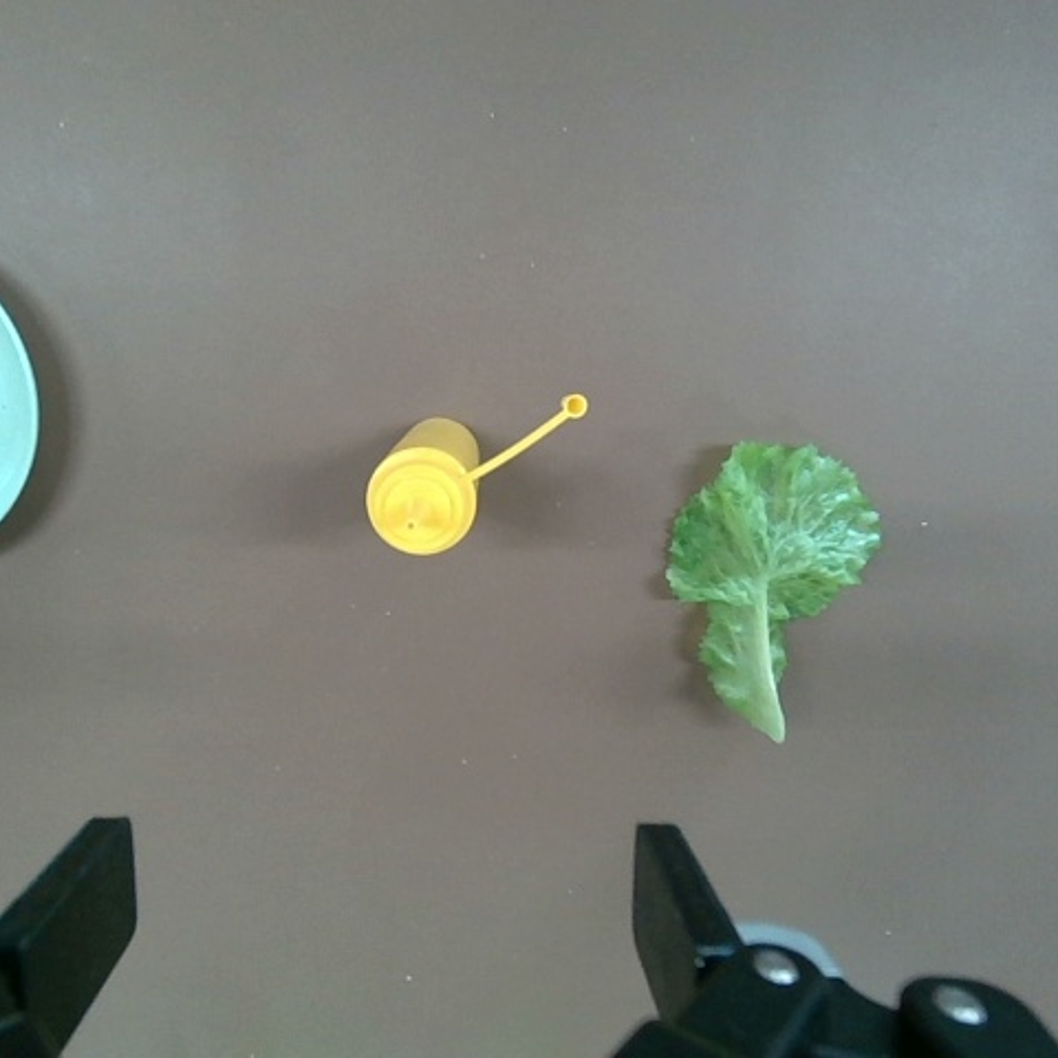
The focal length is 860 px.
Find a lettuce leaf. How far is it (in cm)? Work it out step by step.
Location: (779, 534)
Endpoints: (710, 669), (817, 450)
Span in the image = sqrt((817 - 710)**2 + (669 - 450)**2) = 244 px
True span ~ 14.1 cm
Distance = focal length * true span / span in the image = 860 * 14.1 / 244 = 49.7 cm
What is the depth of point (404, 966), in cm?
58.9
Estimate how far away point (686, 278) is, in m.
0.475
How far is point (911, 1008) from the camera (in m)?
0.096
